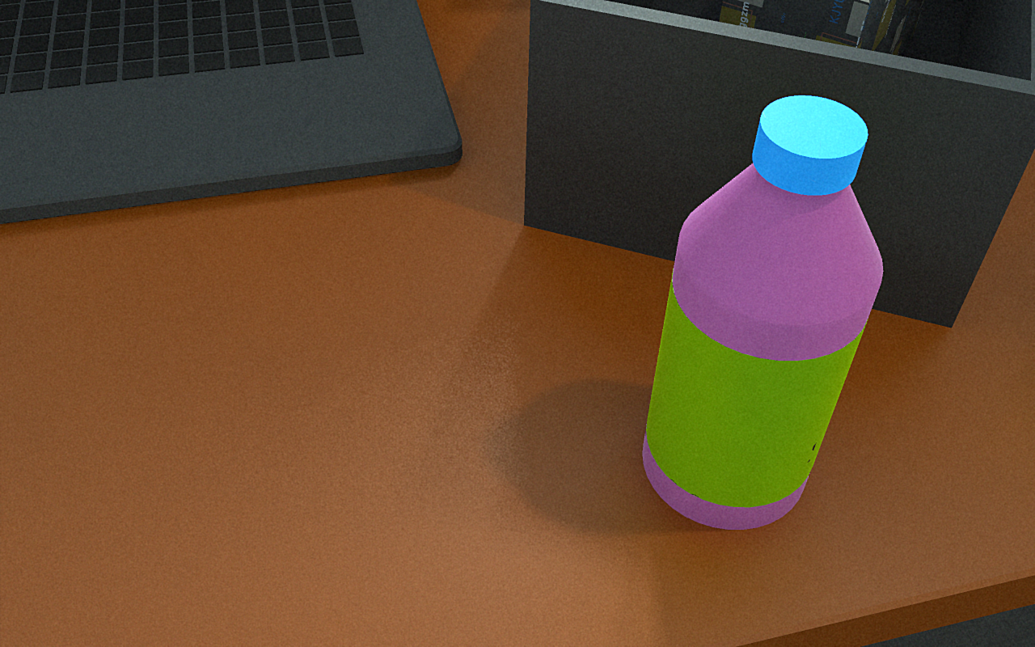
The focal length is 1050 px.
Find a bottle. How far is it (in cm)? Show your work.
Pixel: (762, 321)
Endpoints: (672, 277), (857, 345)
Apparent span = √((857 − 672)² + (345 − 277)²) = 197 px
Actual span ≈ 6.1 cm
Distance = focal length × actual span / apparent span = 1050 × 6.1 / 197 = 32.5 cm
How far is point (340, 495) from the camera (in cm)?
39.8
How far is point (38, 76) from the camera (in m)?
0.563
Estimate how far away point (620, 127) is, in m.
0.448
